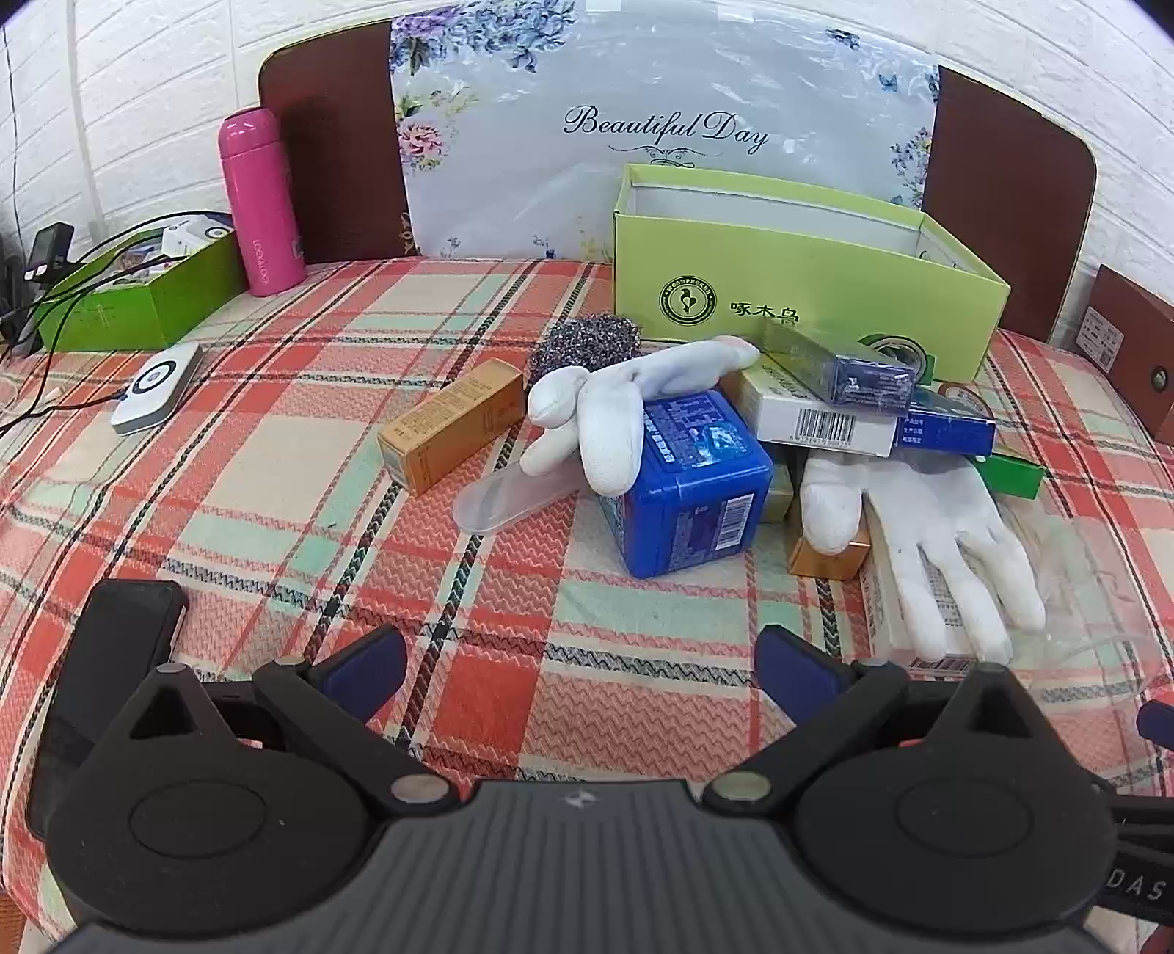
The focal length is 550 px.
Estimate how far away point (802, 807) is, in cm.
5.3
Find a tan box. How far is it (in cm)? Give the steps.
Location: (456, 426)
Edges: (437, 392), (475, 453)
Size in the image = sqrt((475 - 437)^2 + (453 - 392)^2) = 72 px
Physical size ≈ 3.7 cm
Depth = focal length * physical size / size in the image = 550 * 3.7 / 72 = 28.3 cm
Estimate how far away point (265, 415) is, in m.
0.304
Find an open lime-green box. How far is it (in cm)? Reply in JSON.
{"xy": [800, 272], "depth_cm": 30.0}
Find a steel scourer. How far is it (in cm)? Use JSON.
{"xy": [591, 342], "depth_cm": 29.3}
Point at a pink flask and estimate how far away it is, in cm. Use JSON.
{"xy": [261, 199], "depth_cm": 40.3}
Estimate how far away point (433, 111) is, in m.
0.389
